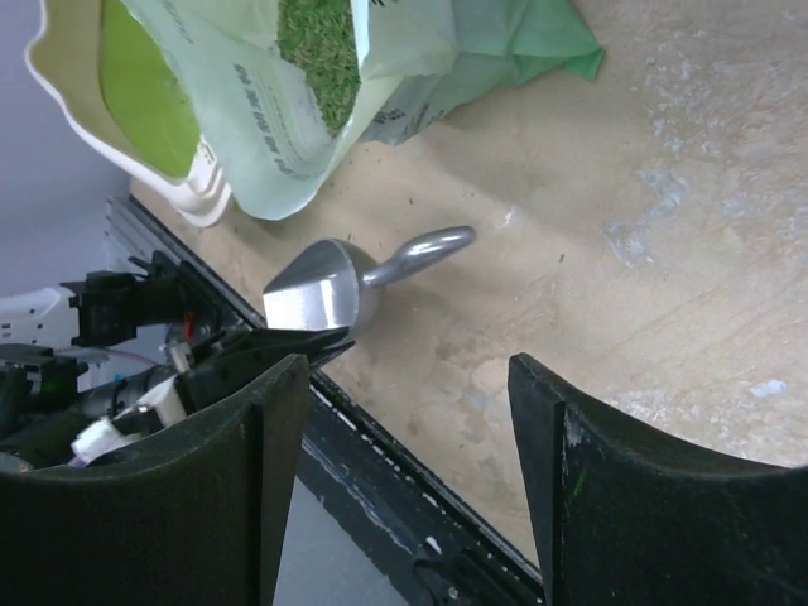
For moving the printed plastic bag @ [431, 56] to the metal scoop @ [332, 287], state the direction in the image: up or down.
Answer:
Down
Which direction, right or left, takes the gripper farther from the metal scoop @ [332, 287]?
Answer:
Right
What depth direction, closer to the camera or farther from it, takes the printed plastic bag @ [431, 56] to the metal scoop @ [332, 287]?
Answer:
Farther
